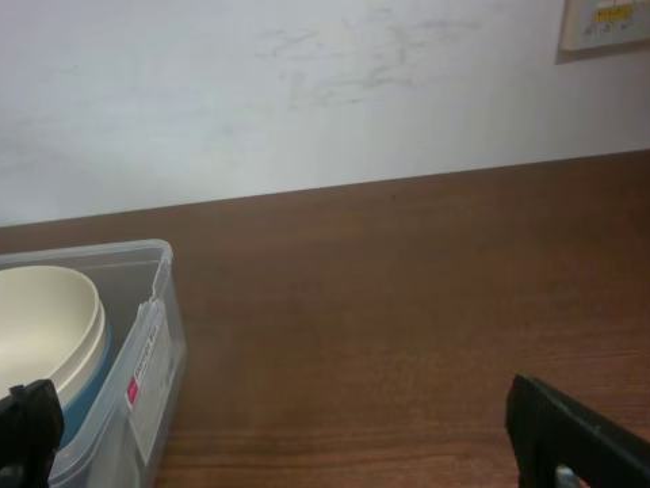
Q: Along the approach vector, what's the offset from the TCP to the container near (109,458)? I need it in centimetres. Round it.
A: 7
Q: Which direction along the image's vertical axis must the gripper shift to point at the container near (109,458)?
A: down
Q: Tell me whether the container near (109,458) is left or right of the end effector.
A: left
